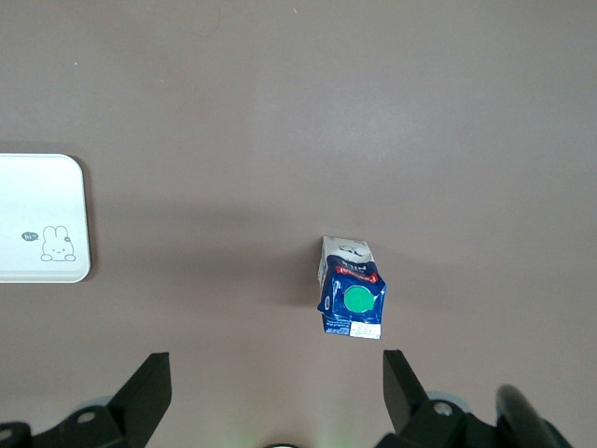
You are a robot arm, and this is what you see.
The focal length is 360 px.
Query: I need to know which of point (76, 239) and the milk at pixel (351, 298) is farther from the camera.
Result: Point (76, 239)
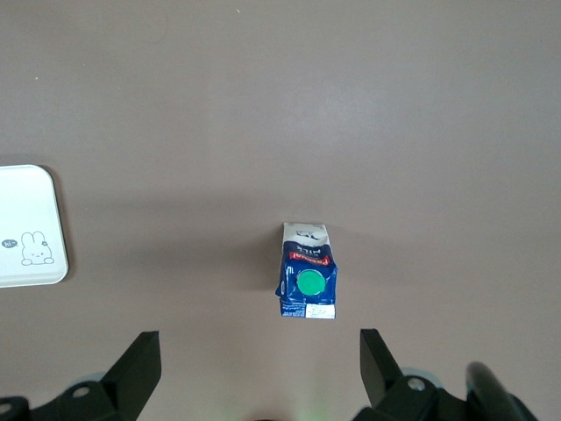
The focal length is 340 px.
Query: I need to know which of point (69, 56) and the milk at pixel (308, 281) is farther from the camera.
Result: Point (69, 56)
